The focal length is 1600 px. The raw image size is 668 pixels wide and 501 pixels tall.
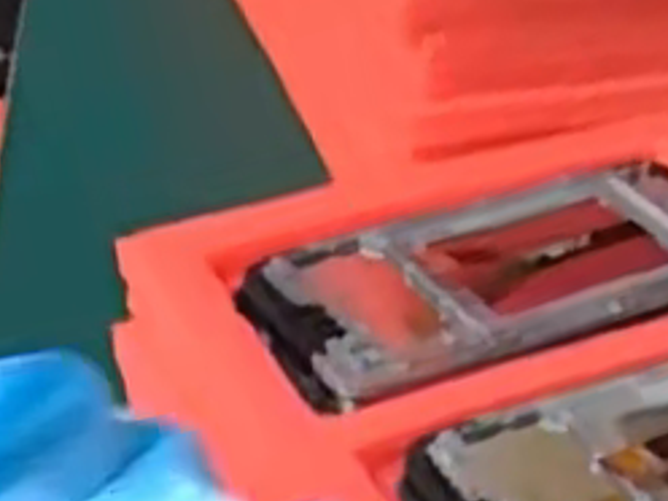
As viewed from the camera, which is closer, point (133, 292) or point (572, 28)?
point (133, 292)

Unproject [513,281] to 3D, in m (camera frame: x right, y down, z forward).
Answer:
(0.054, 0.009, 0.484)

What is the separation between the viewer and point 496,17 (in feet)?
1.87

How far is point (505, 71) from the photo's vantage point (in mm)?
588

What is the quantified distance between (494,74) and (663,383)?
18.7 centimetres

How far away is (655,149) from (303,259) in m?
0.14

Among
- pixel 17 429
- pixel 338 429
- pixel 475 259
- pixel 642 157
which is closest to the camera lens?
pixel 17 429

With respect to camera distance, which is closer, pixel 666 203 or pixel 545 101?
pixel 666 203

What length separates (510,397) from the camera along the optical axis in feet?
1.40

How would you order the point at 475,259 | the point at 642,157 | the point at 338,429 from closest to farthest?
the point at 338,429, the point at 475,259, the point at 642,157

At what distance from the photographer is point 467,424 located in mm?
418

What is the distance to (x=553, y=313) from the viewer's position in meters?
0.47

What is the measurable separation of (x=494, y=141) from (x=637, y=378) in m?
0.15

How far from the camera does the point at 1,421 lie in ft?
0.95

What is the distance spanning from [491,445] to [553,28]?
0.21 meters

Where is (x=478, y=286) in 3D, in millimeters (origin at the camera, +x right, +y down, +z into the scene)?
(43, 11, 480)

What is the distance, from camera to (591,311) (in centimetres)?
46.7

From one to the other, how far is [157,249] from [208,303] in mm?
28

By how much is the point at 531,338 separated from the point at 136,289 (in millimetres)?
129

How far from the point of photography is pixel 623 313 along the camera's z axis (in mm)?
464

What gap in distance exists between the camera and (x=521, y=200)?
0.52 m

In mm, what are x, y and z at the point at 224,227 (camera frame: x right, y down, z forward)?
(-34, -7, 502)
